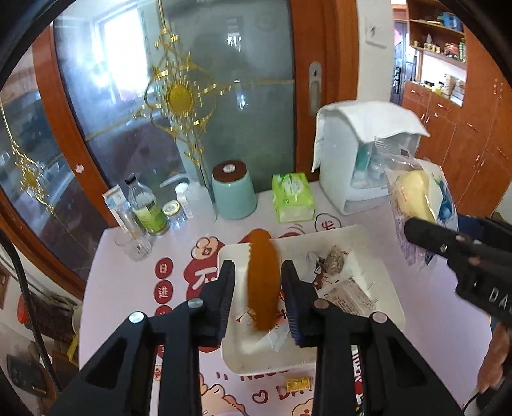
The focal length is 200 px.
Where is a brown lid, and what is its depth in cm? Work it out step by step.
Pixel: (230, 171)
Edges: (213, 177), (245, 165)
Size in the image = √((245 - 213)² + (177 - 165)²) = 34 px
Actual size ≈ 8.5 cm
Distance = focal length · actual size / size in the image = 200 · 8.5 / 34 = 50.0 cm
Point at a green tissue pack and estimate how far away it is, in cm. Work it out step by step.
Pixel: (292, 197)
Edges: (272, 199), (312, 195)
Size in the image = √((312 - 272)² + (199 - 195)²) = 40 px
Actual size ≈ 10.5 cm
Distance = focal length · actual size / size in the image = 200 · 10.5 / 40 = 52.5 cm
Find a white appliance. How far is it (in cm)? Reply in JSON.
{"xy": [351, 129], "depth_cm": 33.8}
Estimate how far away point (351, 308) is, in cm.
30.4
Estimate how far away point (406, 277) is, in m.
0.36
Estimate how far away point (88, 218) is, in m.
0.69
